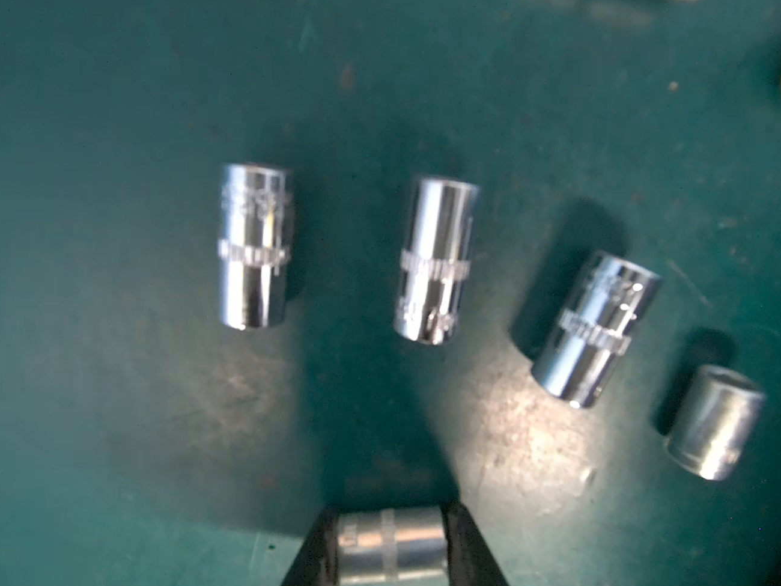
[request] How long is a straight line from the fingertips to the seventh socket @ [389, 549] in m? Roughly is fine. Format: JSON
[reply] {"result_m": 0.01}
